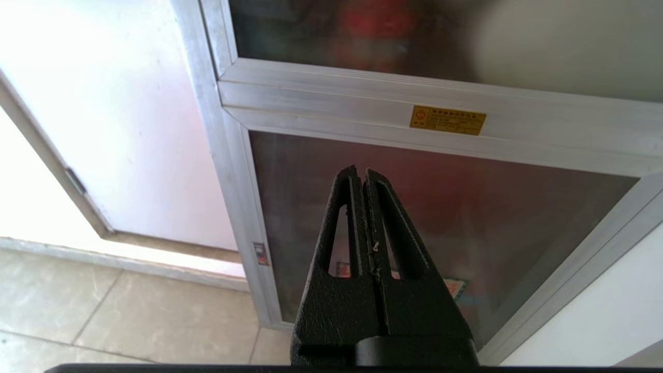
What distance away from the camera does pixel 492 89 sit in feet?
1.218

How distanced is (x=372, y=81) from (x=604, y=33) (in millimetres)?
226

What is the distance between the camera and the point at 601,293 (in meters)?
0.536

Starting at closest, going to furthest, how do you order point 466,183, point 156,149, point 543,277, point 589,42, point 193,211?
point 589,42 → point 466,183 → point 543,277 → point 156,149 → point 193,211

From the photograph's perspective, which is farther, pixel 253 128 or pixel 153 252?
pixel 153 252

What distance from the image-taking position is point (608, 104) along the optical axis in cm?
36.1

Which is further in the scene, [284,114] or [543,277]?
[543,277]

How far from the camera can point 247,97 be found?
44.0 centimetres

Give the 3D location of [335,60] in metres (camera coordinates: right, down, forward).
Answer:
(0.003, -0.143, 0.385)

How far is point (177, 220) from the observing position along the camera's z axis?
40.91 inches

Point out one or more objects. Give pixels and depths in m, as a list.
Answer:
- yellow label (447, 119): 0.403 m

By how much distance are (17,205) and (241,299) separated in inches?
30.83

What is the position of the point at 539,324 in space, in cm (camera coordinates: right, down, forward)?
(41.1, 27.5, 66.2)

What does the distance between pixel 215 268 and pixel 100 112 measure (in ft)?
1.949

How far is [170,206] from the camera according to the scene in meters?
0.993

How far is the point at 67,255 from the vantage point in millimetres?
1240

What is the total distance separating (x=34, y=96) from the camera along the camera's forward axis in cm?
78.7

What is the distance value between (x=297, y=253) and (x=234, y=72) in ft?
1.231
